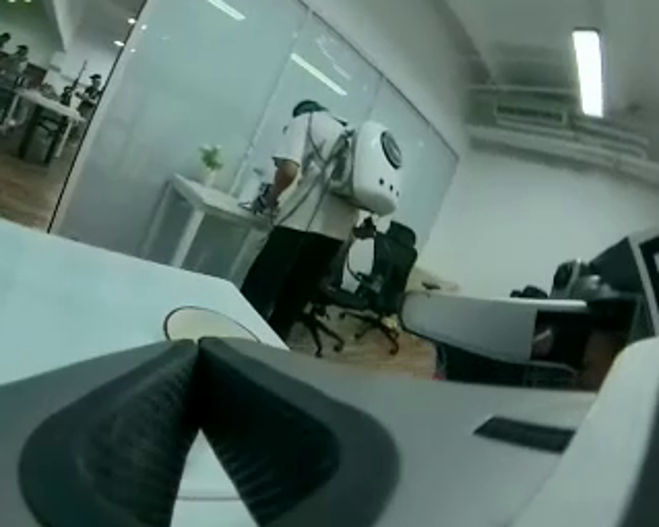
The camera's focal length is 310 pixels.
how far between point x=364, y=69 and point x=100, y=141
Use m. Format: JSON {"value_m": 2.22}
Which of point x=364, y=69 or point x=100, y=141 is the shorter distance from the camera? Format: JSON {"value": "point x=100, y=141"}
Estimate how far from the lens point x=242, y=129 is. Use m. Format: JSON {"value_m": 1.90}
How much more remote from the camera is point x=379, y=263 than point x=222, y=100, in m? Format: JSON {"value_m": 1.29}
Depth comparison between point x=164, y=112 and point x=244, y=114: which is farther? Format: JSON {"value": "point x=244, y=114"}
